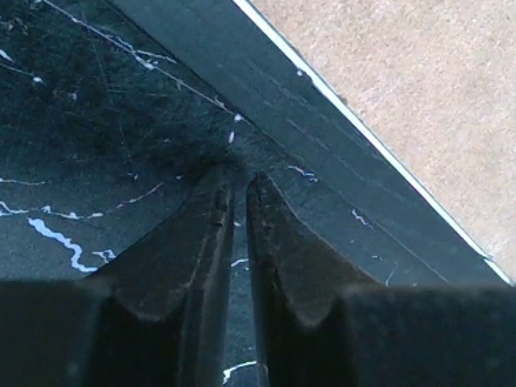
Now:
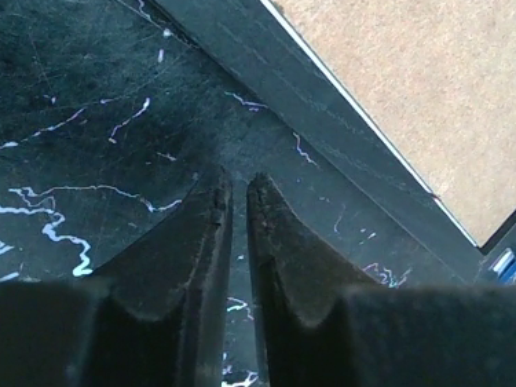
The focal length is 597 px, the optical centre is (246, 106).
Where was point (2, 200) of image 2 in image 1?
[86, 261]
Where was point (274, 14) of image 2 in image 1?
[337, 105]
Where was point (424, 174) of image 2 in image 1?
[476, 237]
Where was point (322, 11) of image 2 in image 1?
[383, 100]
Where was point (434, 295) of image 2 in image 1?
on the gripper
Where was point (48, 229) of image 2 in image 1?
hidden
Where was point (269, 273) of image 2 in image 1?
on the gripper
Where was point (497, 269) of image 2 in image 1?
out of view
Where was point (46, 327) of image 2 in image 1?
on the gripper
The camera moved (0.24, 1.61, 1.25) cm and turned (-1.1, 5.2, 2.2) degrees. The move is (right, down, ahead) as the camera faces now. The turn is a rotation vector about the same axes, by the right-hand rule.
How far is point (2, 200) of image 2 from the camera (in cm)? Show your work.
Same point in image 1: (86, 261)
Lens distortion: small
Corrected for the turn = (86, 261) rotated by (1.1, -5.2, -2.2) degrees = (33, 260)
Shift in y = 260 - 200 = 60 px
Pixels from centre = 260 - 106 = 154 px
Depth = (focal length × move down - pixels from centre × move ahead) / shift = (597 × 1.61 - 154 × 1.25) / 60 = (961.17 - 192.5) / 60 = 768.67 / 60 = 12.8 cm
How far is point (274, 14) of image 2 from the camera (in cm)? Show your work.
Same point in image 1: (337, 105)
Lens distortion: small
Corrected for the turn = (337, 105) rotated by (1.1, -5.2, -2.2) degrees = (282, 91)
Shift in y = 91 - 14 = 77 px
Pixels from centre = 91 - 106 = -15 px
Depth = (focal length × move down - pixels from centre × move ahead) / shift = (597 × 1.61 - (-15) × 1.25) / 77 = (961.17 - (-18.75)) / 77 = 979.92 / 77 = 12.7 cm
